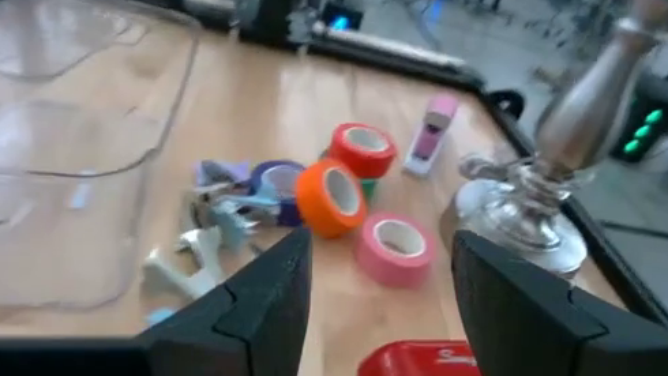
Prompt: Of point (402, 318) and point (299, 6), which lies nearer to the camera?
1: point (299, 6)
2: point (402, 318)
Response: 2

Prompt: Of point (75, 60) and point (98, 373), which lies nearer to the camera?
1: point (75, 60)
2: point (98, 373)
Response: 2

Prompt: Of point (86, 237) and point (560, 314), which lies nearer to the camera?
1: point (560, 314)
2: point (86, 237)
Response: 1

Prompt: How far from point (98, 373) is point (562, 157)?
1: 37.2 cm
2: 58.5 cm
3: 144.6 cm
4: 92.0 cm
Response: 1

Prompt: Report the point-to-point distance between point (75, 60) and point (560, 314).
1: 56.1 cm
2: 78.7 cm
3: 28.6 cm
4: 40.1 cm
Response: 1

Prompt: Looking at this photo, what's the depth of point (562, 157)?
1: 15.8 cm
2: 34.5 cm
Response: 2

